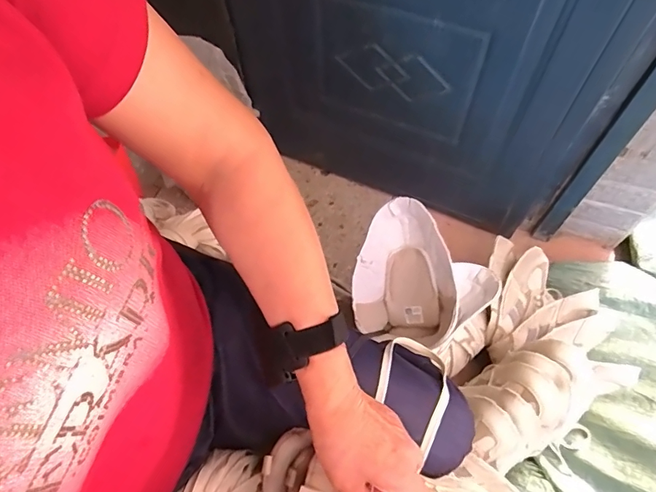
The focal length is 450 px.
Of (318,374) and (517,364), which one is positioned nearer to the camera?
(318,374)

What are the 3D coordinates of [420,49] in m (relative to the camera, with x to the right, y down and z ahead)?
(0.146, -0.311, 0.705)

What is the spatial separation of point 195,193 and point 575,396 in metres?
0.648

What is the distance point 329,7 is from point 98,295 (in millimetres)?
659

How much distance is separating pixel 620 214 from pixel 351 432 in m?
0.793

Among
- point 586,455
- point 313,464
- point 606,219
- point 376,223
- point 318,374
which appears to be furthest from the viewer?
point 606,219

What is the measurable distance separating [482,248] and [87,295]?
938mm

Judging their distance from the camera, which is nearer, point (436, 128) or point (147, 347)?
point (147, 347)

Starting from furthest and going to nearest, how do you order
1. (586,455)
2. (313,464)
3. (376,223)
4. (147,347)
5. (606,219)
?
(606,219), (586,455), (376,223), (313,464), (147,347)

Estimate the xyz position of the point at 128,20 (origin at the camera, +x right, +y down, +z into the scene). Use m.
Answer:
(-0.098, -0.111, 0.219)

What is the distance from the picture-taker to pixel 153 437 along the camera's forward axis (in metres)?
0.299

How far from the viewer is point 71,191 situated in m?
0.182

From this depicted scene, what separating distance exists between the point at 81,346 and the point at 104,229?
1.96 inches

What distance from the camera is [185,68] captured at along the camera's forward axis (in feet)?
0.875

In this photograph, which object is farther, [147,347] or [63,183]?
[147,347]

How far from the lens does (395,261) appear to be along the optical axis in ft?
2.174

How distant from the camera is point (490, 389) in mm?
681

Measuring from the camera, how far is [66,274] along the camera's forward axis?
0.177 m

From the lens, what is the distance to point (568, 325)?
734 millimetres

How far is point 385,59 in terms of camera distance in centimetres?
74.6

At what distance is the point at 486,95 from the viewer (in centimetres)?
74.6

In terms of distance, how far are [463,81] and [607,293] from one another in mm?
480

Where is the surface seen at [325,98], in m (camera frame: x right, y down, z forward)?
(-0.005, -0.296, 0.896)
